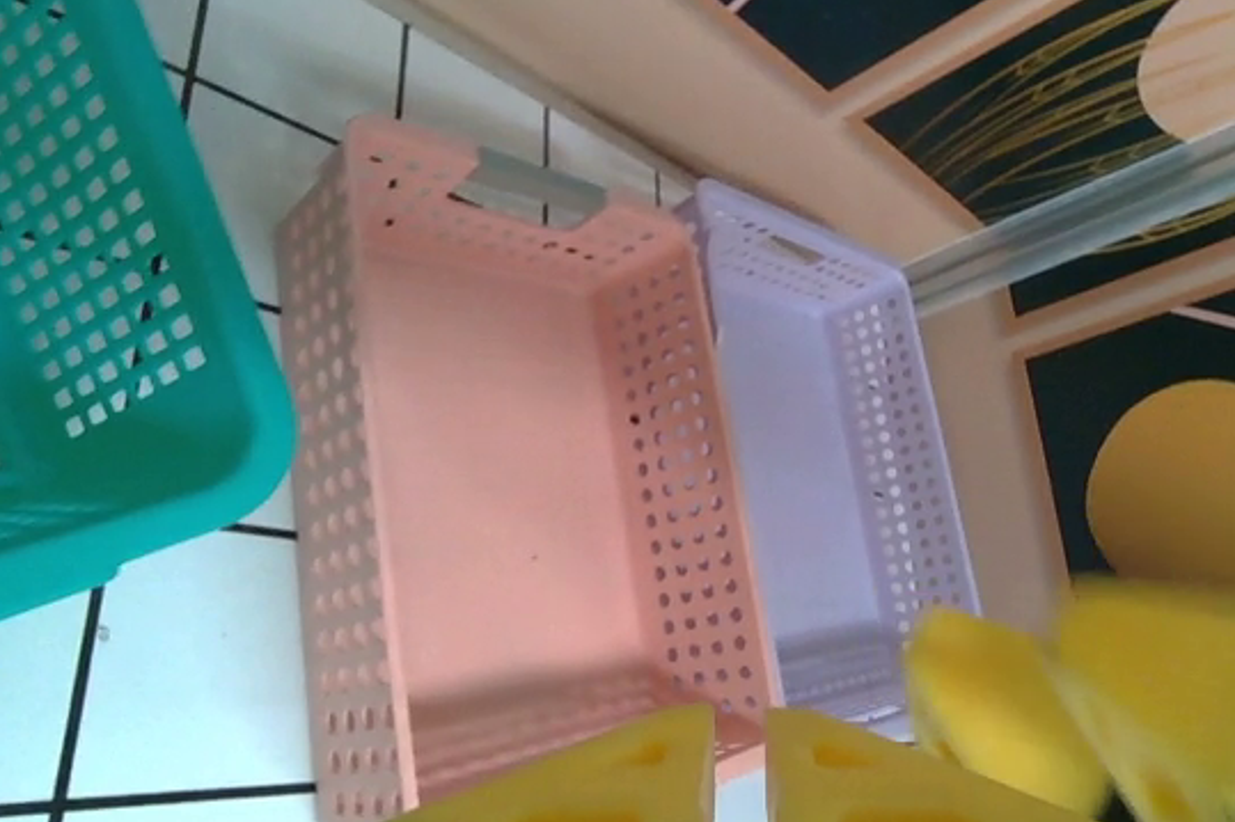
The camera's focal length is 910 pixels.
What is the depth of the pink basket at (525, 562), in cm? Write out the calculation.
Physical span: about 21.2 cm
Opposite edges: (293, 483), (725, 444)
Span in the image = sqrt((725 - 293)^2 + (483 - 444)^2) = 434 px
Depth = focal length * physical span / span in the image = 910 * 21.2 / 434 = 44.5 cm
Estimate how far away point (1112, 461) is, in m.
0.747
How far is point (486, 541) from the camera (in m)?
0.448
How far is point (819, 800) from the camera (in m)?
0.071
